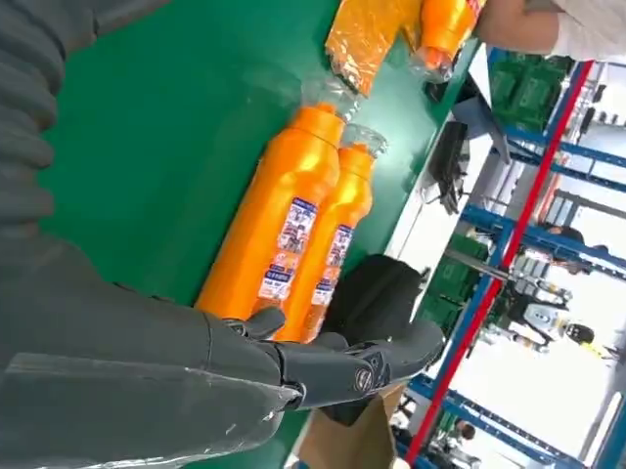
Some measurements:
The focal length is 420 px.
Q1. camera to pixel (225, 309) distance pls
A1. Its depth is about 37.6 centimeters.

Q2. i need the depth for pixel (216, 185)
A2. Pixel (216, 185) sits about 37.6 centimeters away.

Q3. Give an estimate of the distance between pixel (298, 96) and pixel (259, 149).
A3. ~7.0 centimeters

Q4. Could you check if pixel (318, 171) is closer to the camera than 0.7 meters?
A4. Yes.

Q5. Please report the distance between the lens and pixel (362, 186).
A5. That's 47.7 centimeters.

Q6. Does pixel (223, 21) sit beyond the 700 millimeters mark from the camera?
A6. No.

